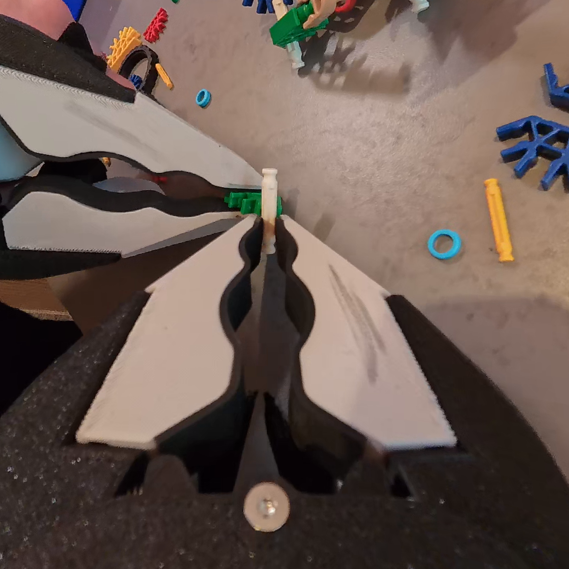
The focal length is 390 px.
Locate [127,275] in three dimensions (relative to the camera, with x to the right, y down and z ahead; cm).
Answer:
(-9.8, -0.7, 23.5)

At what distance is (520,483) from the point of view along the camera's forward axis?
62mm

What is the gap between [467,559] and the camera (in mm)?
50

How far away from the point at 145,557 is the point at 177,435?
19 mm

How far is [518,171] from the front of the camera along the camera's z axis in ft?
0.364

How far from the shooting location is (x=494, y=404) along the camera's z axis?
7.3 centimetres

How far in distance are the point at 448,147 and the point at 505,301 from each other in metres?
0.054

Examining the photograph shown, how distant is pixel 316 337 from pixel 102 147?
104 mm

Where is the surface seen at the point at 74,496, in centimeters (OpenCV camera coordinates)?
(-3.1, 3.0, 5.7)

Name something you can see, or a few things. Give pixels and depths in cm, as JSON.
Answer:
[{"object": "desk", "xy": [556, 373], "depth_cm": 10.7}]

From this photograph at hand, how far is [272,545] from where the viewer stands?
0.169 feet

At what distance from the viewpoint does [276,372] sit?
0.526ft

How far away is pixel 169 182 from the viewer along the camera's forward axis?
0.222 metres

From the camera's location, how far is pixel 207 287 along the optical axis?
97 millimetres
